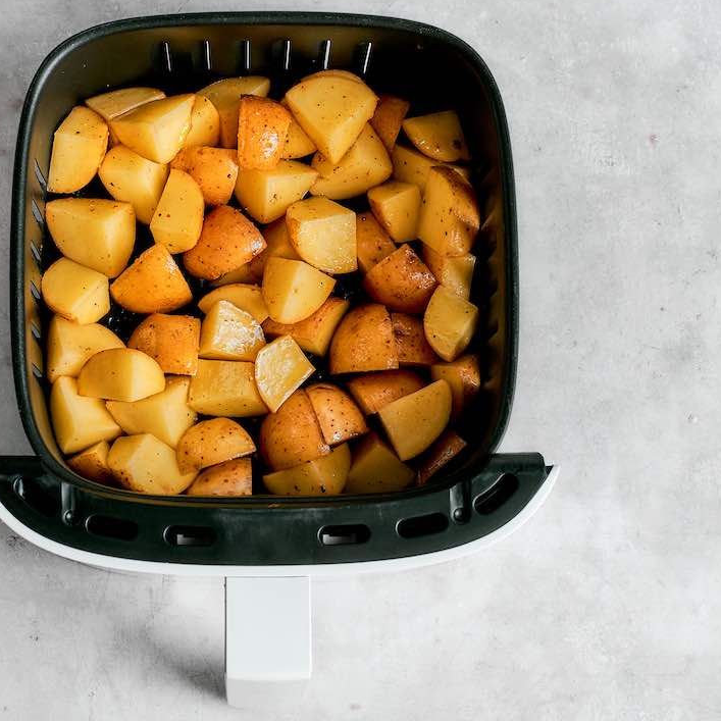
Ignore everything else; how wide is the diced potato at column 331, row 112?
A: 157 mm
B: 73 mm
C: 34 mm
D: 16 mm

C

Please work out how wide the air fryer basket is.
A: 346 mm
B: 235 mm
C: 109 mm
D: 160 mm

B

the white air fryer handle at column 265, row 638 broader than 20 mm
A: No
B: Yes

B

